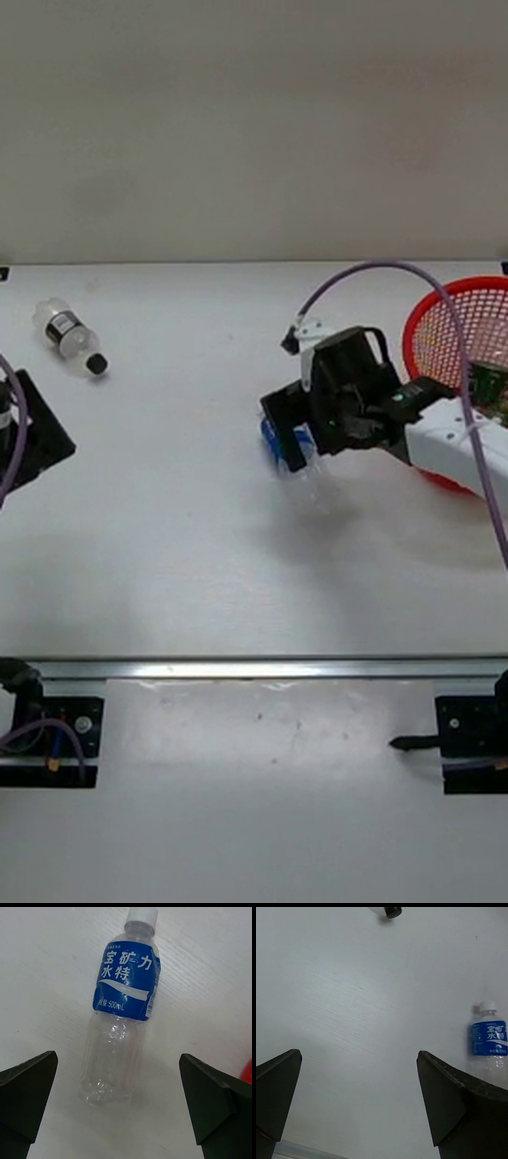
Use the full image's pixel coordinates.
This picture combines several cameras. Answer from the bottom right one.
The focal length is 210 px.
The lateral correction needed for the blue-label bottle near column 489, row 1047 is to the right.
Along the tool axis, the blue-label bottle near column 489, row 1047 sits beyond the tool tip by 16 cm.
